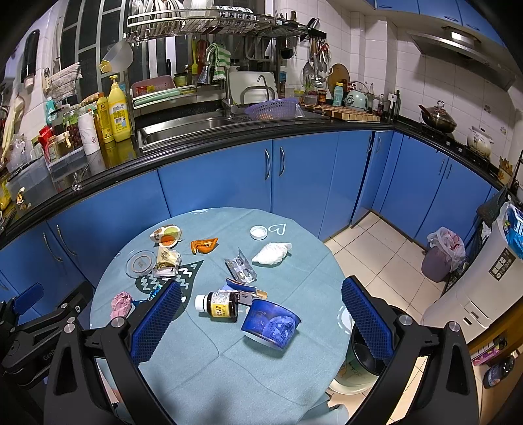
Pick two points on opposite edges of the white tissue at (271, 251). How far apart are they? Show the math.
Actual size: about 4.4 cm
Opposite edges: (271, 264), (272, 243)
Apparent size = sqrt((272 - 271)^2 + (264 - 243)^2) = 21 px
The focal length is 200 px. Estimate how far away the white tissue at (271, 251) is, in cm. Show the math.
Depth = focal length * actual size / apparent size = 200 * 4.4 / 21 = 41.9 cm
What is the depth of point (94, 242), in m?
0.429
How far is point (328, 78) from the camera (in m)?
1.166
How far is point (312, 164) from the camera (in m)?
0.790
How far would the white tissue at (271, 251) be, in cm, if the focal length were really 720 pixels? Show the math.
Depth = focal length * actual size / apparent size = 720 * 4.4 / 21 = 150.9 cm
